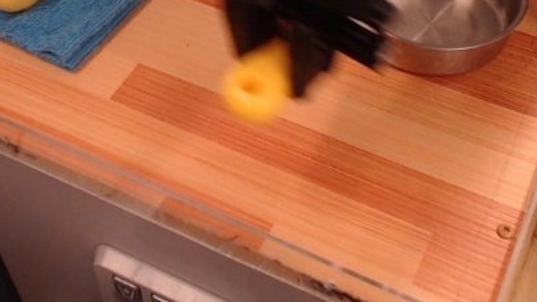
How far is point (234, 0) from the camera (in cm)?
36.4
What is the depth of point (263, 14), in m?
0.383
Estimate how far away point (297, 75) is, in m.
0.367
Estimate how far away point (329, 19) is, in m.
0.343
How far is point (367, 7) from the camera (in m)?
0.326
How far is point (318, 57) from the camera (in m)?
0.352
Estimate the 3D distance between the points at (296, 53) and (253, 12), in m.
0.032
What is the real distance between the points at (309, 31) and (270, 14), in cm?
5.1
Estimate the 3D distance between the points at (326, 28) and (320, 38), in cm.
0.5
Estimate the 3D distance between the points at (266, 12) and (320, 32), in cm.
5.0
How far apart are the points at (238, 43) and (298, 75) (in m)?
0.036
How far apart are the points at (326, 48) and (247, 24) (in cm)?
4.2
